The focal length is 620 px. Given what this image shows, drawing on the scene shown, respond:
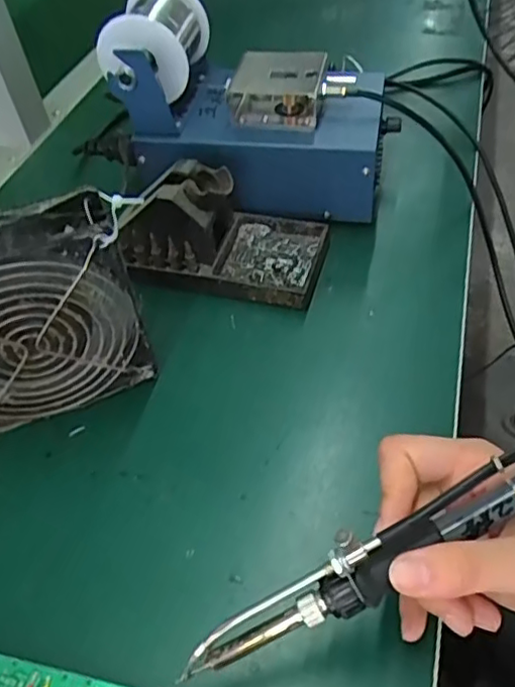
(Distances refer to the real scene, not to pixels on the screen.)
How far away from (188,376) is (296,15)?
24.73 inches

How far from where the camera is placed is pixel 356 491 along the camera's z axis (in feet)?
1.09

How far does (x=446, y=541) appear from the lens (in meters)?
0.25

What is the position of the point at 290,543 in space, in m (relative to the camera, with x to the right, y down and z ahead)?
(0.017, 0.101, 0.319)

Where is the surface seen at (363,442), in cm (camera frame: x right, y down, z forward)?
(6.1, 5.7, 35.8)

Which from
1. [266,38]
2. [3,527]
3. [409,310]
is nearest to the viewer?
[3,527]

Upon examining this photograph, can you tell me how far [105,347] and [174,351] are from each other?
0.05 metres

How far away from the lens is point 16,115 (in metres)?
0.56

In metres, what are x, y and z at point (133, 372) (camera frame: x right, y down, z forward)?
(-0.076, 0.018, 0.386)

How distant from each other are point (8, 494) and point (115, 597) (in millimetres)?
89

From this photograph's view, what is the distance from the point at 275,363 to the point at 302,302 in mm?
52

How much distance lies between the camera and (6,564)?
1.074ft

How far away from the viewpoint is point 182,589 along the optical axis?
12.17 inches

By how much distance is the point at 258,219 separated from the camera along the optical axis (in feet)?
1.54

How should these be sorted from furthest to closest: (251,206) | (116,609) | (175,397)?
(251,206), (175,397), (116,609)

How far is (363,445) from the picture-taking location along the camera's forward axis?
14.05 inches

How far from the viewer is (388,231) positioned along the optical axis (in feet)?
1.58

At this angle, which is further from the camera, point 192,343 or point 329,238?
point 329,238

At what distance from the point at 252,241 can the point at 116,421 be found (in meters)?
0.17

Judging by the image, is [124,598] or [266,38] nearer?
[124,598]

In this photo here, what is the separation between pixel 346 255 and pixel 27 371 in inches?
9.25

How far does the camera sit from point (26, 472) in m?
0.36

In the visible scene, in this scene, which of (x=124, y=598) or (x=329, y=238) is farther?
(x=329, y=238)
